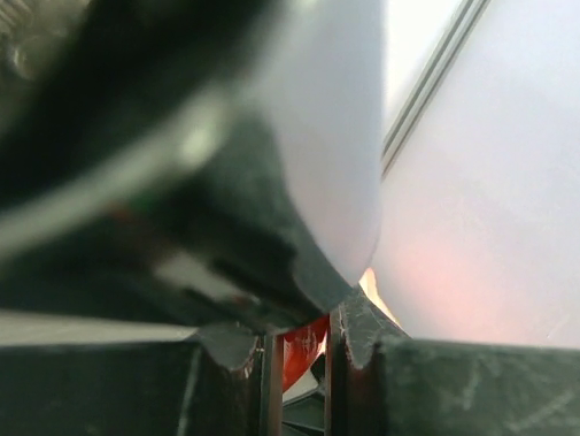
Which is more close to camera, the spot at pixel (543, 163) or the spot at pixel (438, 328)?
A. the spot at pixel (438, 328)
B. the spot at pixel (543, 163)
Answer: B
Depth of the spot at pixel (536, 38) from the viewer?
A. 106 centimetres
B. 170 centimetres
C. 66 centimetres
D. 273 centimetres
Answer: C
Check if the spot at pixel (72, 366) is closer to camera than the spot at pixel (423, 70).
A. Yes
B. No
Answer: A
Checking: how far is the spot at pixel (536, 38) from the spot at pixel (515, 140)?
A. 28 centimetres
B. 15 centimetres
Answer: B
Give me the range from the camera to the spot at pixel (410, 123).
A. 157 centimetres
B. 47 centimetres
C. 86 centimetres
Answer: C
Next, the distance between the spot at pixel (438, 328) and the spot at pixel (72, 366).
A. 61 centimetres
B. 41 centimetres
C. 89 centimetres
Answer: C
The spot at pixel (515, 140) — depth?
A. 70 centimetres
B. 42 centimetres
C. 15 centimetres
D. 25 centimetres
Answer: A
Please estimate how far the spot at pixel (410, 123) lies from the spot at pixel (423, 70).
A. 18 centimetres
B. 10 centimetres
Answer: B
